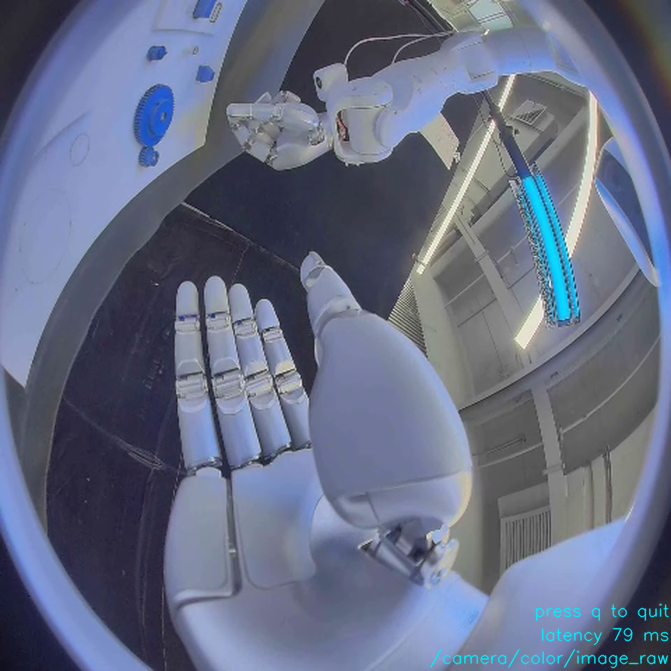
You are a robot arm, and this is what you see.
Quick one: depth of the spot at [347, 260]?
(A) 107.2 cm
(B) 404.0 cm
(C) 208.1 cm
A
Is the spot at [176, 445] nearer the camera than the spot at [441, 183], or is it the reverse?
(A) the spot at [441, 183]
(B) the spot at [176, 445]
B
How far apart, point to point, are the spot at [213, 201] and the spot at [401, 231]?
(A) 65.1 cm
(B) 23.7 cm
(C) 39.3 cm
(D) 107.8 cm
D
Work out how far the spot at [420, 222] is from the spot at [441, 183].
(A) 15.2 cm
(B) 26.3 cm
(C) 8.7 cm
B
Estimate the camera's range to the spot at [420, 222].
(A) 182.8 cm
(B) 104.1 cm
B
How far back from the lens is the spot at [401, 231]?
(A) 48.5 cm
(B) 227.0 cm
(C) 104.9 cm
C
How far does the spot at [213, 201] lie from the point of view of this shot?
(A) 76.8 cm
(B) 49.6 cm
A
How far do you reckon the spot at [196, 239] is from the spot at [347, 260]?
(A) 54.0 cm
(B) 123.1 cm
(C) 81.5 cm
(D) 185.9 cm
C
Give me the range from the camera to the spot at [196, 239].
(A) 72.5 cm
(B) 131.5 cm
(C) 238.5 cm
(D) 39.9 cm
A
